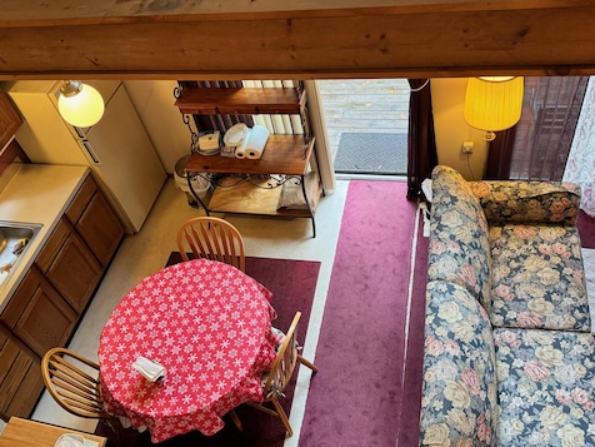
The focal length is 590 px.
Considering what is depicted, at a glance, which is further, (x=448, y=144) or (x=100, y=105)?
(x=448, y=144)

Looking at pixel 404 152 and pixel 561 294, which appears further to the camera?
pixel 404 152

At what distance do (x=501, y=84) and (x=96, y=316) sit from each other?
2980 millimetres

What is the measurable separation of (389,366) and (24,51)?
2.65 m

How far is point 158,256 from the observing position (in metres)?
4.38

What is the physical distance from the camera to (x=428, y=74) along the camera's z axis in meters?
1.60

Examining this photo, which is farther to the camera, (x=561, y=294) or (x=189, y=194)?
(x=189, y=194)

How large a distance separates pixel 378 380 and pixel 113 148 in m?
2.36

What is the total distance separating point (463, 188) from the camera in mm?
3480

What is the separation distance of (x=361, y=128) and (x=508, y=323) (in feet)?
7.50

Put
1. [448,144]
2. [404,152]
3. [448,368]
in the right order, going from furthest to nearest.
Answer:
[404,152] > [448,144] > [448,368]

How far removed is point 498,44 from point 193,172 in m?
2.88

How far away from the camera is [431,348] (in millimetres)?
2762

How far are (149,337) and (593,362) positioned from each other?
2.26 m

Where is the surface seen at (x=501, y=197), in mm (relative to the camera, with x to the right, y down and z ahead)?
(1224, -158, 3554)

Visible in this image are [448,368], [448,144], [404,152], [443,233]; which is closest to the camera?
[448,368]

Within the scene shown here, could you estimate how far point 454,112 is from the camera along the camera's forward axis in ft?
12.2

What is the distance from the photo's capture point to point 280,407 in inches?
130

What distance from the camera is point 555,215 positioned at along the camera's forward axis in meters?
3.52

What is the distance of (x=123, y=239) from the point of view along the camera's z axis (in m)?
4.51

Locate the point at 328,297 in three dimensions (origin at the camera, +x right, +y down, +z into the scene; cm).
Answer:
(20, 49, 395)

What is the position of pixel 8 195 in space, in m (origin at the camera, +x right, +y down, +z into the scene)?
(-1.92, -0.18, 3.89)

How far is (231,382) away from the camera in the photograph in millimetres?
2874
